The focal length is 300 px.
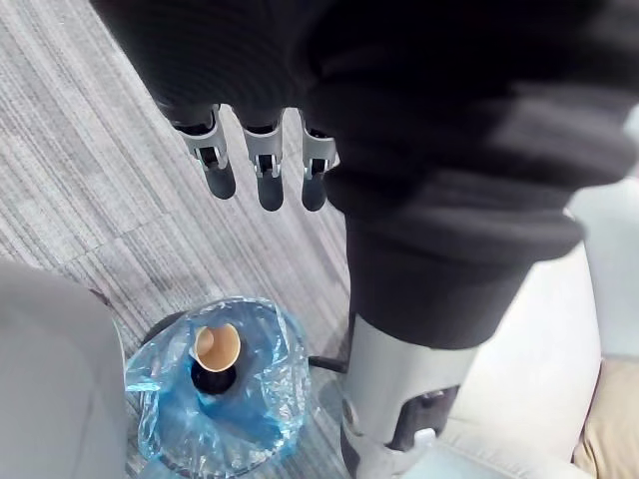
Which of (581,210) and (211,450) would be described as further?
(581,210)

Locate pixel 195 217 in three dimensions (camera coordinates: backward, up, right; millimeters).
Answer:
(-617, 64, -270)

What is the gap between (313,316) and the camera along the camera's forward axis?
0.758 metres

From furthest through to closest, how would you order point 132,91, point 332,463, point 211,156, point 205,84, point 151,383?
point 332,463 → point 132,91 → point 151,383 → point 211,156 → point 205,84

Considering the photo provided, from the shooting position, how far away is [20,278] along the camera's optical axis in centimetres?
19.5

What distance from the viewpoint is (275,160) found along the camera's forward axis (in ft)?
0.500

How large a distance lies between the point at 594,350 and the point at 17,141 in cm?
128.2

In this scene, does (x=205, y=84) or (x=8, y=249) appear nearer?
(x=205, y=84)

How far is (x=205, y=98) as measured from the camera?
73 millimetres

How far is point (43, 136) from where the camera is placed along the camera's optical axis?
48.9cm

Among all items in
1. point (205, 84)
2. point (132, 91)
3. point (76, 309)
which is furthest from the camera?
point (132, 91)

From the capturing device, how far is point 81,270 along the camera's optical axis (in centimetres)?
50.1

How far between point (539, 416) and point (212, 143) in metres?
0.695

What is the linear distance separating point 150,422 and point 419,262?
383 millimetres

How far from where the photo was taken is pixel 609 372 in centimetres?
69.3

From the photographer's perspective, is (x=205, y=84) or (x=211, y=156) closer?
(x=205, y=84)

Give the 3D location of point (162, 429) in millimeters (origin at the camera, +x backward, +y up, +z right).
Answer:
(-345, -207, -189)

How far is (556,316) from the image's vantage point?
0.666m

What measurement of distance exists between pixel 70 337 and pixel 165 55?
20.5cm

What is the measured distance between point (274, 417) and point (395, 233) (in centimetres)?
44.5

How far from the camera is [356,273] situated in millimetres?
65

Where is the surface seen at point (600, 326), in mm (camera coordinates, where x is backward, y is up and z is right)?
(-810, -212, 735)

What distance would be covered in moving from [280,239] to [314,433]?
1.535ft
